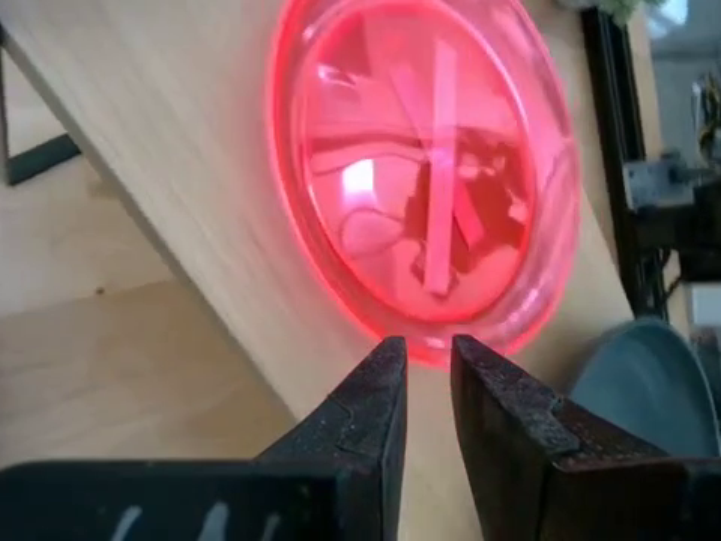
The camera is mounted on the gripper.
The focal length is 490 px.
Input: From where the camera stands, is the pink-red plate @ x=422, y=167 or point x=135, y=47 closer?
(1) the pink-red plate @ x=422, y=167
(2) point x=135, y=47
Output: 2
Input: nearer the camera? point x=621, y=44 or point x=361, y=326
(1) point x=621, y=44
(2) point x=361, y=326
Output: 2
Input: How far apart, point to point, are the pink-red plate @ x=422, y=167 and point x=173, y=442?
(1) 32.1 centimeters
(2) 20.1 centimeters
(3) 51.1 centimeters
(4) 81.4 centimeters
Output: 2
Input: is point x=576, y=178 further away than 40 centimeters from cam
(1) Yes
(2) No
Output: 2
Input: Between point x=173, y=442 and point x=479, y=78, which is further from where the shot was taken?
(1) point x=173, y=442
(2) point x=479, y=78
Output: 1
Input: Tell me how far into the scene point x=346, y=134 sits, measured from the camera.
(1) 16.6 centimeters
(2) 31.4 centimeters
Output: 1
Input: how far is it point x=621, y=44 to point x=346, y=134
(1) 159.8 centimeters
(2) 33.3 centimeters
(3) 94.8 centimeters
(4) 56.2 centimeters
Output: 4
